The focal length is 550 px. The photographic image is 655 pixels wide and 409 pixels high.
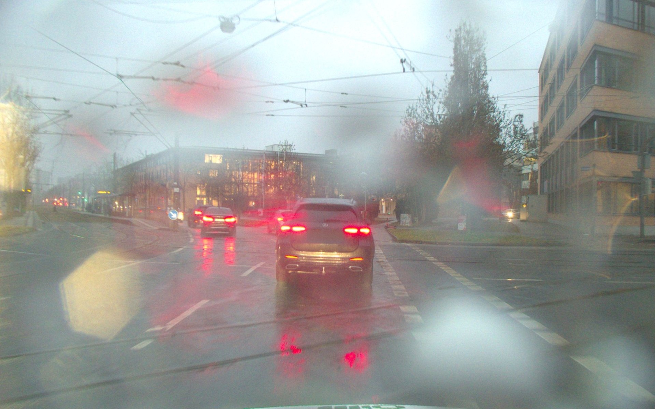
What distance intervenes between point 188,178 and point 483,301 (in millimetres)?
28636

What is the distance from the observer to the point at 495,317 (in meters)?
7.43

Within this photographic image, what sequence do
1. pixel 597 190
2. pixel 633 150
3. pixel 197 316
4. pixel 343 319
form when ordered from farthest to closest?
pixel 633 150 > pixel 597 190 > pixel 343 319 > pixel 197 316

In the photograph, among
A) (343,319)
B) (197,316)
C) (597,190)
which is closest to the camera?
(197,316)

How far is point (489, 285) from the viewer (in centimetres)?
1079

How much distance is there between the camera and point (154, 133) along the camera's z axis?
34361 millimetres

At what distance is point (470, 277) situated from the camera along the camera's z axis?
38.9 ft

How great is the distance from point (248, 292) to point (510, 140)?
22.2 meters

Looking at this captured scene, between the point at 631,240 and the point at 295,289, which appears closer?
the point at 295,289

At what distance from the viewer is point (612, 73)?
104 ft

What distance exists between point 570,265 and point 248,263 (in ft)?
30.3

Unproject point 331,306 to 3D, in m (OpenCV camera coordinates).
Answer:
(-0.02, 1.72, 9.41)

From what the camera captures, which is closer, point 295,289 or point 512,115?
point 295,289

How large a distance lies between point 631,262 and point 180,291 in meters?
26.3

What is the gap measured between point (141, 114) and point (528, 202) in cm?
4590

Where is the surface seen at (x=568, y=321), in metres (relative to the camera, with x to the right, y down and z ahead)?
(3.12, 1.52, 7.31)

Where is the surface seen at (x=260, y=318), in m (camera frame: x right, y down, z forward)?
(-1.22, 1.90, 9.32)

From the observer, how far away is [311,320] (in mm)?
9391

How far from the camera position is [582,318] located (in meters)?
7.58

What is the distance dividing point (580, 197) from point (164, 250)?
88.6 feet

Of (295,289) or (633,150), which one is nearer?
(295,289)

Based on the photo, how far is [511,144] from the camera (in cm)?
3139

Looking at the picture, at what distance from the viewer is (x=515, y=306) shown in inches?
331
